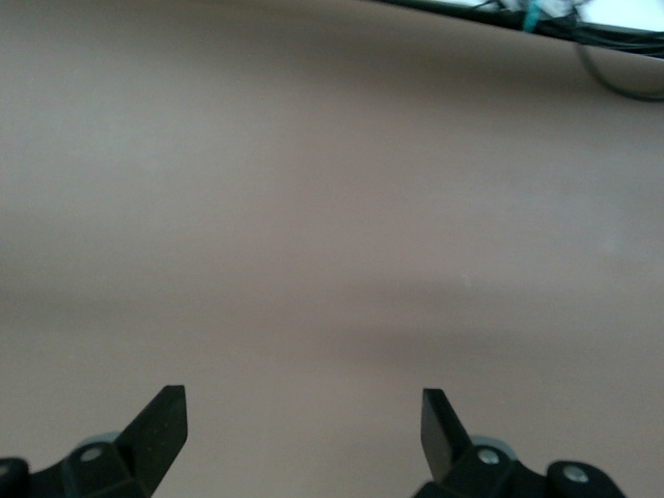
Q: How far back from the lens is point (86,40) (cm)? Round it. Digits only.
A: 50
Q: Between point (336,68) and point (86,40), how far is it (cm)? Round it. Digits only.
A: 32
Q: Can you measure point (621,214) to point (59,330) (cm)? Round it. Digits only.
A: 82
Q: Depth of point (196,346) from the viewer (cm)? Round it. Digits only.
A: 56
